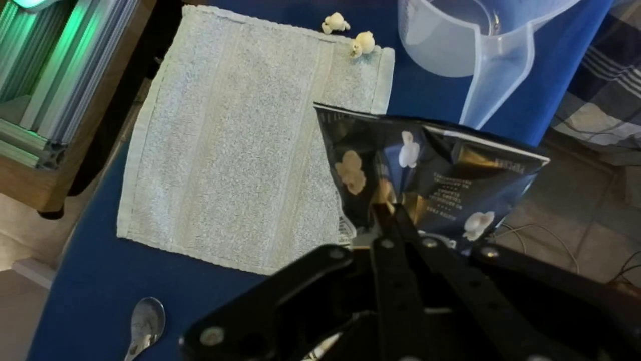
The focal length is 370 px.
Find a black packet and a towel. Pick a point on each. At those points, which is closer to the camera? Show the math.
Black packet: at (432, 166), depth ≈ 15.9 cm
Towel: at (230, 203), depth ≈ 34.2 cm
Depths: 15.9 < 34.2
Closer to the camera: black packet
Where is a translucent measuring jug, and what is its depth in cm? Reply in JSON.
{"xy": [466, 36], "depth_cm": 24.5}
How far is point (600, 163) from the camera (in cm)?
109.2
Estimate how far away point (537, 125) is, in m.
0.336
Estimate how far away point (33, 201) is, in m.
0.444
